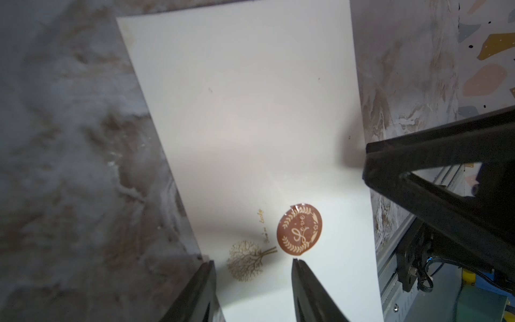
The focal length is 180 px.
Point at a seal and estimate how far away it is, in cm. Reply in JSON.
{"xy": [299, 229], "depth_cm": 12.1}
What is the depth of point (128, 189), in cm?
7.5
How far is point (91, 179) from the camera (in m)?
0.068
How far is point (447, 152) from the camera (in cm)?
7.0
